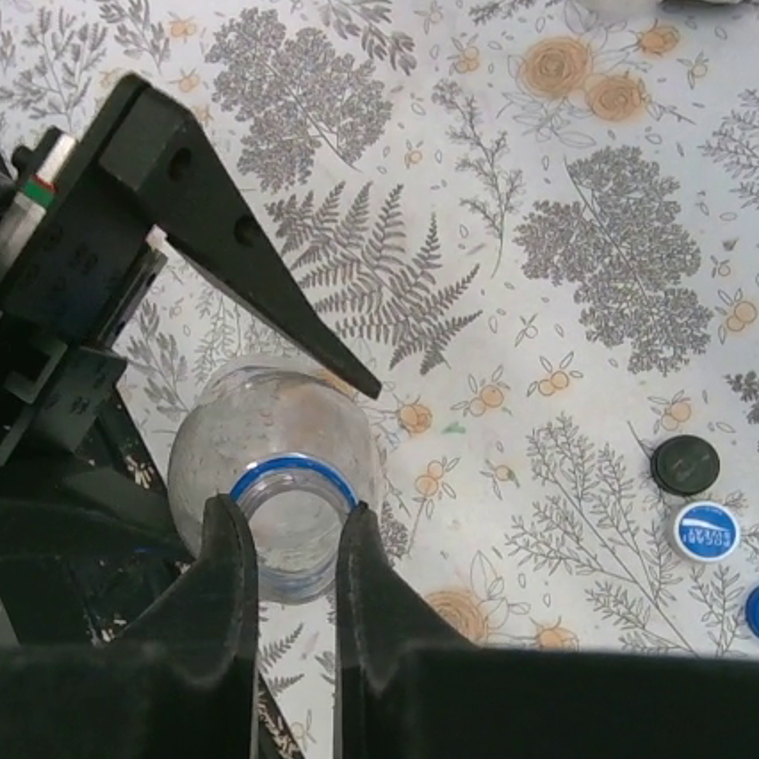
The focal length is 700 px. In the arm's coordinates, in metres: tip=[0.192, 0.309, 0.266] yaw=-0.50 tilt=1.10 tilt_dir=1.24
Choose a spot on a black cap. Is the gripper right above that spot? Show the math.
Black cap: at (686, 464)
Where the gripper would land: (457, 556)
Gap right in the image ≈ 0.114 m
Gap up in the image ≈ 0.043 m
Image right, in the arm's axes = (cos(yaw), sin(yaw)) = (cos(-0.50), sin(-0.50)) = (0.878, -0.479)
Image up, in the arm's axes = (-sin(yaw), cos(yaw)) = (0.479, 0.878)
Move = gap right × image right + gap up × image up = 0.114 × (0.878, -0.479) + 0.043 × (0.479, 0.878) = (0.121, -0.017) m
Goal = tip + move = (0.192, 0.309) + (0.121, -0.017) = (0.313, 0.292) m
Distance to move = √(0.121² + (-0.017)²) = 0.122 m
Lined up (within 0.02 m)? 0.122 ≥ 0.02, so no
